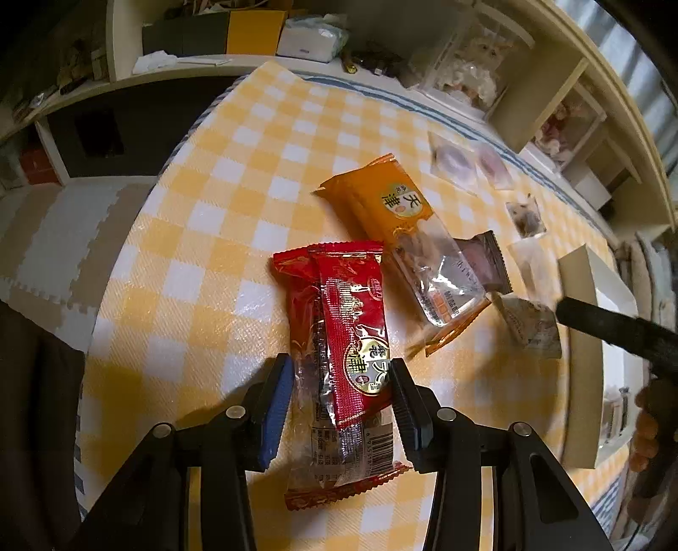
Tell me how far into the scene the red snack packet at column 339, row 352 sits, measured from the camera. Round it. Don't use digits.
four inches
Measure the counter at column 204, row 237 to pixel column 257, row 99, straight line. Round it. Don't use digits.
six inches
Does the small patterned packet at column 532, row 324 or the counter at column 204, row 237 sit farther from the camera?
the small patterned packet
Measured from the camera, is pixel column 480, row 263 farther than the orange snack packet at column 403, row 237? (Y/N)
Y
